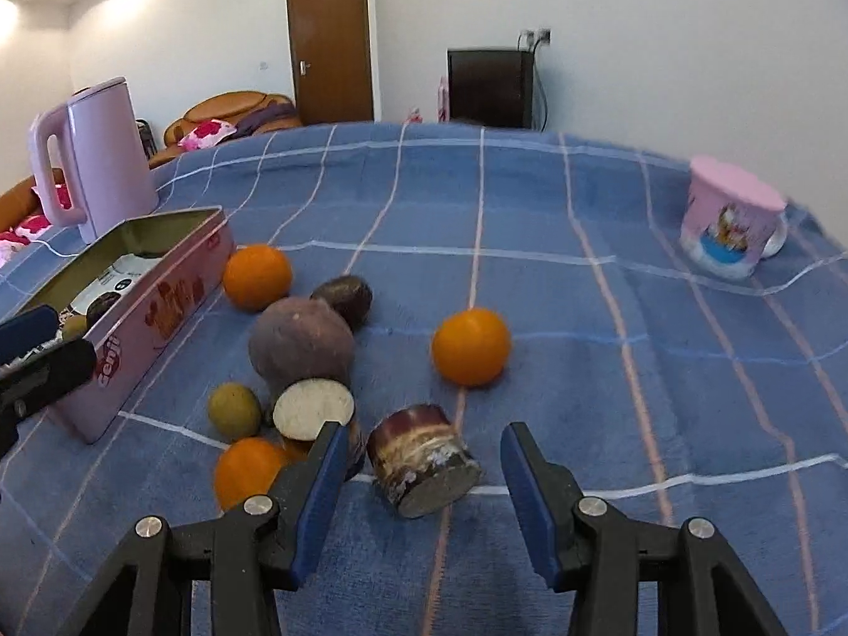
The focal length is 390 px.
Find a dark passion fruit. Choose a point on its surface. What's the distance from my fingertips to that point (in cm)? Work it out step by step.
Where the fingertips would meet: pixel (424, 437), depth ≈ 12.9 cm
Dark passion fruit: pixel (346, 295), depth ≈ 20.4 cm
Ahead = object depth − fingertip depth = 20.4 − 12.9 = 7.5 cm
Right of the fingertips ≈ -4.2 cm
Down from the fingertips ≈ -5.6 cm
Total distance = √(ahead² + right² + down²) = √(7.5² + (-4.2)² + (-5.6)²) = 10.3 cm
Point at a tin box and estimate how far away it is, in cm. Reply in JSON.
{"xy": [155, 307], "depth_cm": 19.8}
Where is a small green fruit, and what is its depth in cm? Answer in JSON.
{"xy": [234, 411], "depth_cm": 15.0}
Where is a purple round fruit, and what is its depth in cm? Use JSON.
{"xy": [302, 342], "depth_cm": 15.1}
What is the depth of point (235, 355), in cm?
20.1
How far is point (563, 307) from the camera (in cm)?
22.1
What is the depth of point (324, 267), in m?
0.271
